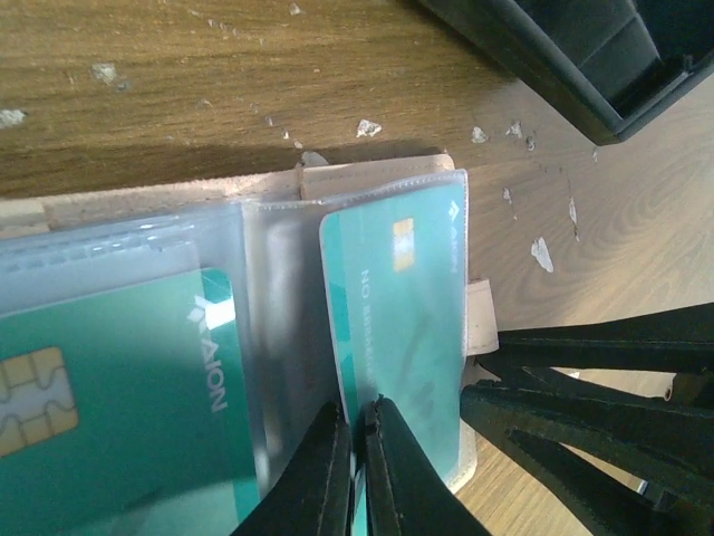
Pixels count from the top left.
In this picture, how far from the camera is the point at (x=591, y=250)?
About 21.2cm.
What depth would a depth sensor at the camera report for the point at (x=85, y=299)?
Roughly 6.1cm.
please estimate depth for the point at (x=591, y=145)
Looks like 20.3cm.
